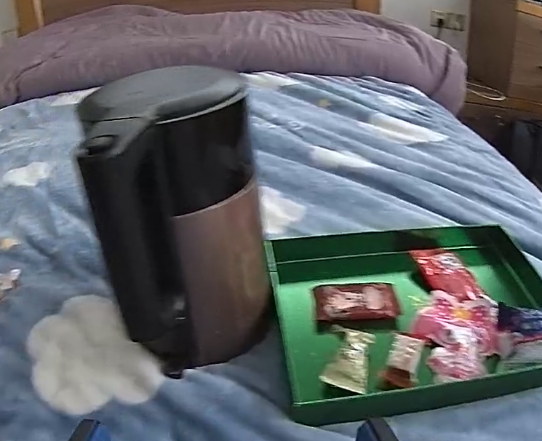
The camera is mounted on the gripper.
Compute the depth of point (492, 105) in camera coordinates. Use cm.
Approximately 163.5 centimeters.
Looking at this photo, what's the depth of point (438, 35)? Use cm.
Approximately 188.7 centimeters.
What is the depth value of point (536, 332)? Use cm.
Approximately 35.5 centimeters.
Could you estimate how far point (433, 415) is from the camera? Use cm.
Approximately 32.7 centimeters.
